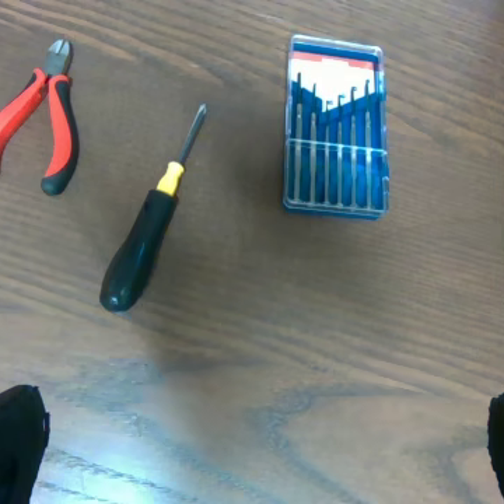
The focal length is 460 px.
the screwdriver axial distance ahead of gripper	16.3 centimeters
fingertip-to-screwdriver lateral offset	Left by 8.1 centimeters
